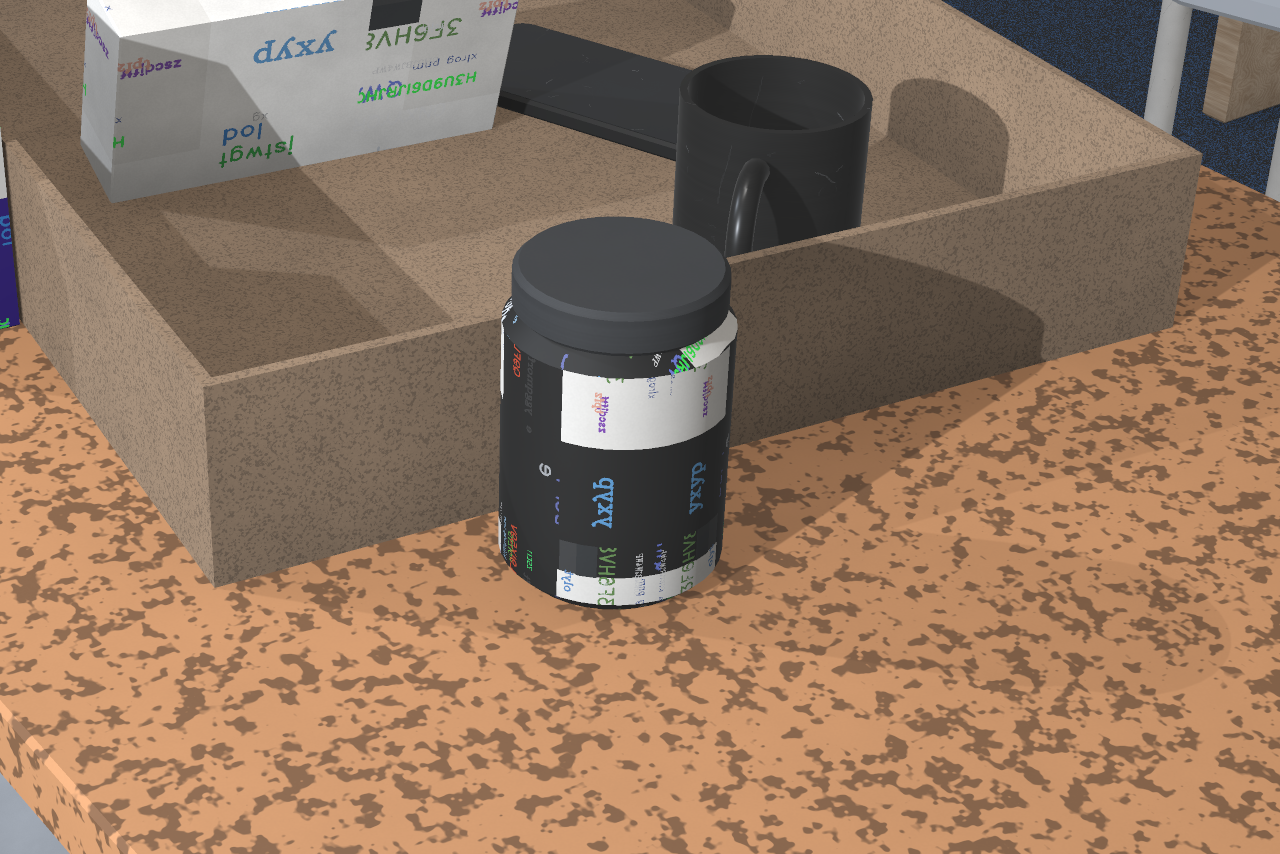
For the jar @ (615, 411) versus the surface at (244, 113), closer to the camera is the jar @ (615, 411).
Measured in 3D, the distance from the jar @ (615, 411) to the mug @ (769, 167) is 19.9 cm.
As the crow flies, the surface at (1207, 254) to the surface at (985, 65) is 12.1 cm.
